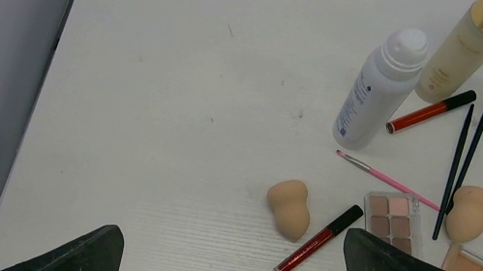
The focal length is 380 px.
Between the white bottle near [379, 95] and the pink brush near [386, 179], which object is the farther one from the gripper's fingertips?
pink brush
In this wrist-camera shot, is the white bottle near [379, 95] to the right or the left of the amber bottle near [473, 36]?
left
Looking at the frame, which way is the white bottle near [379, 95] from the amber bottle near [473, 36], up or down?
down
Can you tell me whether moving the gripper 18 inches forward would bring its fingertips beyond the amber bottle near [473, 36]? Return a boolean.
true
